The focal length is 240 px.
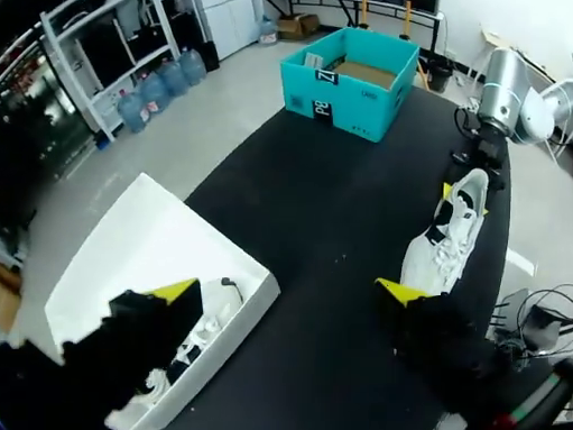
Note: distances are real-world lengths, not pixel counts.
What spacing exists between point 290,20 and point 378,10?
1.261 m

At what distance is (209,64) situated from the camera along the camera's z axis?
2403mm

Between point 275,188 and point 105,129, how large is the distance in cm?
245.7

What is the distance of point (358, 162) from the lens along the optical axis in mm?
515

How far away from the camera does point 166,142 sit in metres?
1.832

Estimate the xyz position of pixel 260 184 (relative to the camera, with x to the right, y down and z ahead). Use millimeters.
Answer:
(-56, -66, 511)

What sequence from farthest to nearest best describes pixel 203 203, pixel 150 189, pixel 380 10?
pixel 380 10, pixel 203 203, pixel 150 189

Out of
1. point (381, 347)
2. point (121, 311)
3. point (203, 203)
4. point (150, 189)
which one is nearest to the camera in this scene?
point (121, 311)

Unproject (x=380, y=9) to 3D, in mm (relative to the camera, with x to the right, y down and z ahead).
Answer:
(1287, -2717, 2066)

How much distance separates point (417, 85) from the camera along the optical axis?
191.4 cm

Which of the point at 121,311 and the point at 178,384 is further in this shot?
the point at 178,384

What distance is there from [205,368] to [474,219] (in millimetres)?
486

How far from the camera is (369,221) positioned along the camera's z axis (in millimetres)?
440

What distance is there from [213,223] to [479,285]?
56.7cm

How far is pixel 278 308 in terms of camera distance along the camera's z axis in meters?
0.380

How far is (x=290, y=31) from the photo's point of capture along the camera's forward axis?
2669 mm

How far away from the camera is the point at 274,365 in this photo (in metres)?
0.331

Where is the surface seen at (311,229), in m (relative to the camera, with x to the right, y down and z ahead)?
(0.047, 0.028, 0.446)

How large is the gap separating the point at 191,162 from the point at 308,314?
160.4 cm

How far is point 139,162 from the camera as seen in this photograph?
1.760 meters

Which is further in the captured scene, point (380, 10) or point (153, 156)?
point (380, 10)

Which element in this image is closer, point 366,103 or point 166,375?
point 166,375

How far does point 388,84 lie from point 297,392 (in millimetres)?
866
